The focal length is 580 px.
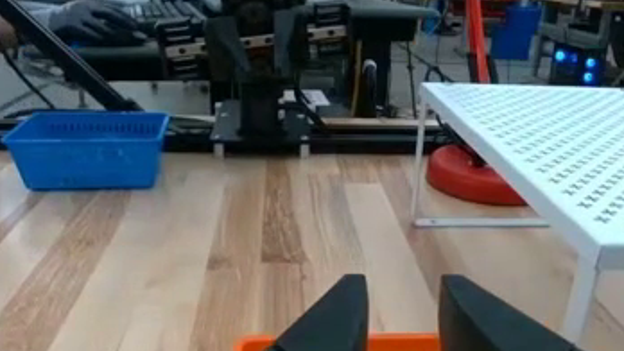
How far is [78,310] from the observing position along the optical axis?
417mm

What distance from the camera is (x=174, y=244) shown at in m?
0.514

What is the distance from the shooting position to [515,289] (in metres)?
0.457

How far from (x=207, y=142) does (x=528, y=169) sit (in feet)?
1.649

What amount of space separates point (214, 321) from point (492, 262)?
0.244 metres

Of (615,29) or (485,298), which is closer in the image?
(485,298)

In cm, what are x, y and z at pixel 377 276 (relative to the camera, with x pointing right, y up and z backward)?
(5.4, -8.3, -47.1)

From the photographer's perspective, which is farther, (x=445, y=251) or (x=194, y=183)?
(x=194, y=183)

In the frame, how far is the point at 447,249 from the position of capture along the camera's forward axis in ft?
1.701

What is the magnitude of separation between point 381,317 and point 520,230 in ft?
0.712

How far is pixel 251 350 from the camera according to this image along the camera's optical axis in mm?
289

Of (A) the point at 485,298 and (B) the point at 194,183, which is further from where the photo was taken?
(B) the point at 194,183

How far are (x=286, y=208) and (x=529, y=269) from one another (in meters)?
0.241

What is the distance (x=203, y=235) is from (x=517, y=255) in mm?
283

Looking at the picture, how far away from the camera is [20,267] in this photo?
472 mm

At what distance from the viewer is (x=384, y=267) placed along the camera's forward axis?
0.484m

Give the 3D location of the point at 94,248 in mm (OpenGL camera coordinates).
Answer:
(-183, -62, -504)

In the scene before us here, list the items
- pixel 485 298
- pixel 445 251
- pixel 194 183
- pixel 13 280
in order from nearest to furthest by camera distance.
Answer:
1. pixel 485 298
2. pixel 13 280
3. pixel 445 251
4. pixel 194 183

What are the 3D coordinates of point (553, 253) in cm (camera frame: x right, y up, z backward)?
(22.0, -7.1, -51.6)

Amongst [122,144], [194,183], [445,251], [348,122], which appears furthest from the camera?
[348,122]

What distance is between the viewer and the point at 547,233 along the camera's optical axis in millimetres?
552

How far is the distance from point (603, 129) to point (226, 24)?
335 millimetres

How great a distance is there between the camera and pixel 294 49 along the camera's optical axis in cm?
56.0
